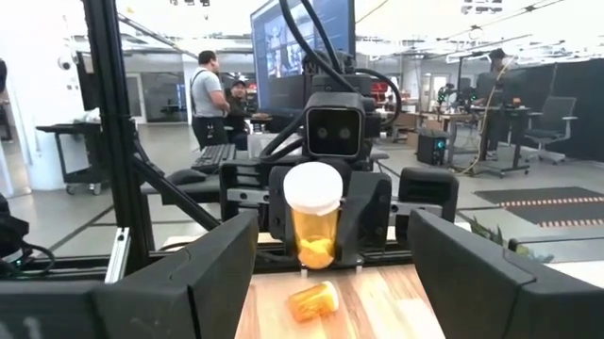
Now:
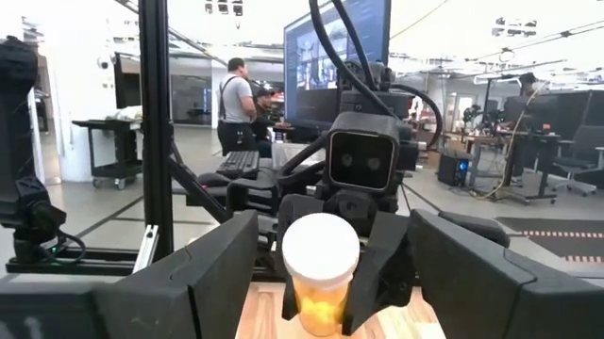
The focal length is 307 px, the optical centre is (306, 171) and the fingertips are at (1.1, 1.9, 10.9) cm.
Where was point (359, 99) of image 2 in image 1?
[328, 81]
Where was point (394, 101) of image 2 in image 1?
[359, 81]
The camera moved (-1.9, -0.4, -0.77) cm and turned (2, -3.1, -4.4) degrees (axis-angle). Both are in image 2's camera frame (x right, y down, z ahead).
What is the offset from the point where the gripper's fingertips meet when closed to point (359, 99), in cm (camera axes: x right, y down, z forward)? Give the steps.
Match in image 1: (328, 81)
Lens distortion: small
With the camera's turn undone = (328, 81) rotated by (-2, 3.1, 4.4) degrees = (351, 95)
Shift in x = 351 − 359 = -8 px, too small to triangulate
Estimated depth ≈ 26.1 cm
Right of the camera = (x − centre x) × depth / focal length = (359 − 306) × 26.1 / 307 = 4.5 cm
Down from the camera = (y − centre y) × depth / focal length = (99 − 171) × 26.1 / 307 = -6.1 cm
From the fingertips = (right, down, depth) − fingertips = (4.5, -6.1, 26.1) − (1.1, 1.9, 10.9) = (3.4, -8.0, 15.2) cm
Between the fingers? no
